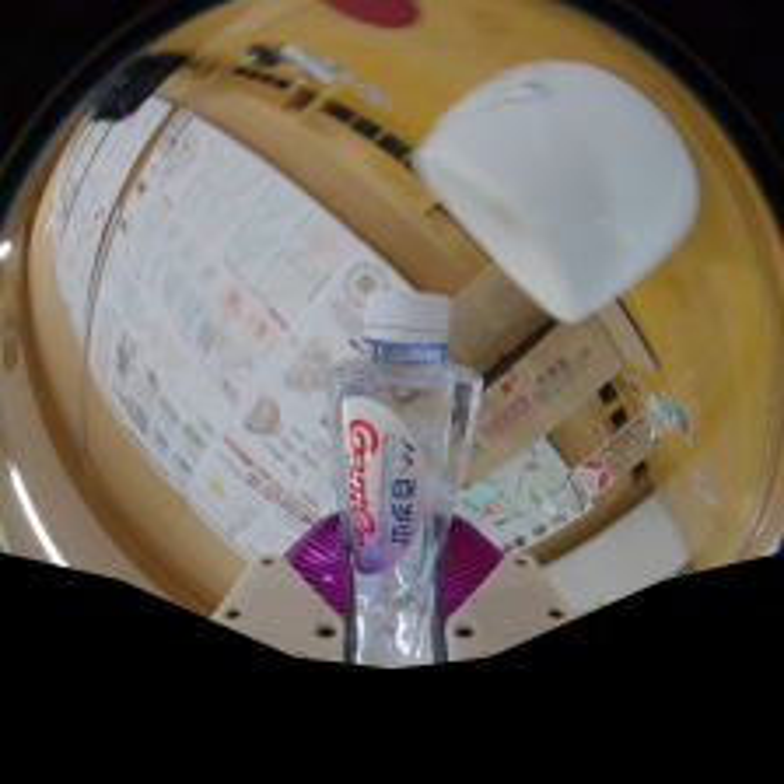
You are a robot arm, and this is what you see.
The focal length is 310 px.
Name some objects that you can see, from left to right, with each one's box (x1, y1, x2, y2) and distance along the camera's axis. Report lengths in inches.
white printed poster: [88, 112, 406, 560], 23.9 in
brown cardboard box: [448, 266, 550, 374], 15.2 in
white printed poster: [455, 438, 570, 553], 27.5 in
brown cardboard box: [466, 318, 626, 486], 13.6 in

